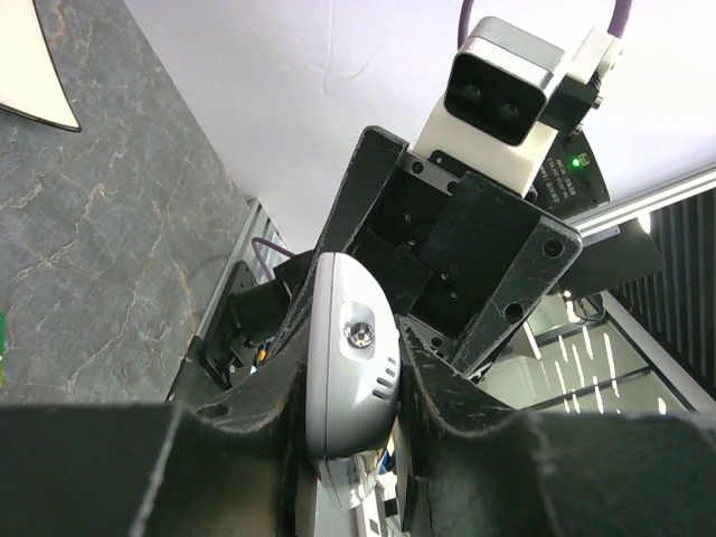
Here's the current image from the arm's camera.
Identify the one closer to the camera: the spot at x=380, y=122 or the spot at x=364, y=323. The spot at x=364, y=323 is nearer the lens.
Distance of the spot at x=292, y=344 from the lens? Roughly 118 millimetres.
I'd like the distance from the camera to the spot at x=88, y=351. It's about 303 millimetres away.
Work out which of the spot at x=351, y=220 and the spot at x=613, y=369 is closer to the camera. Pretty sure it's the spot at x=351, y=220.
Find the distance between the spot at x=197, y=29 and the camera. 610 millimetres from the camera.
